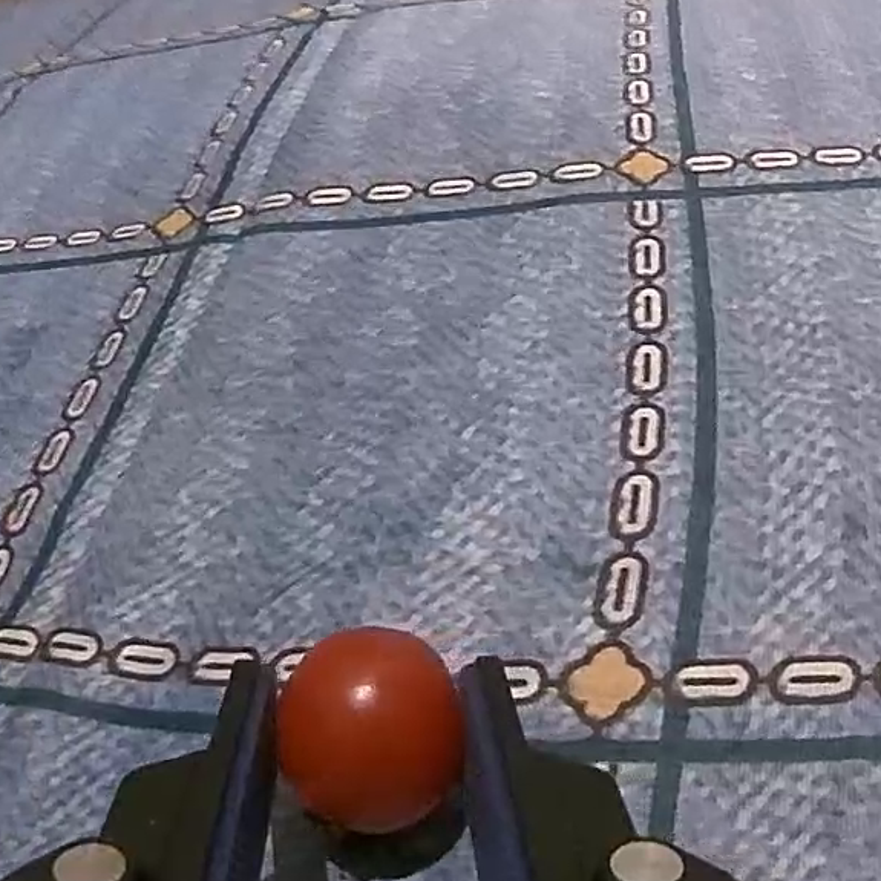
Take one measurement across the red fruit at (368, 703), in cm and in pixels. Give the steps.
True size: about 2.7 cm
Opposite edges: (368, 628), (368, 834)
Apparent size = 834 - 628 = 206 px
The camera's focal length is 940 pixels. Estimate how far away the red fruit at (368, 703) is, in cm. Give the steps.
Distance from the camera = focal length * true size / apparent size = 940 * 2.7 / 206 = 12.3 cm
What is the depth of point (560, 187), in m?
0.215
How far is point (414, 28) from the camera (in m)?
0.296
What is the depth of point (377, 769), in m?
0.112
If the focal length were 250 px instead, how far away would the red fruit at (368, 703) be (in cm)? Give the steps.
Distance from the camera = focal length * true size / apparent size = 250 * 2.7 / 206 = 3.3 cm
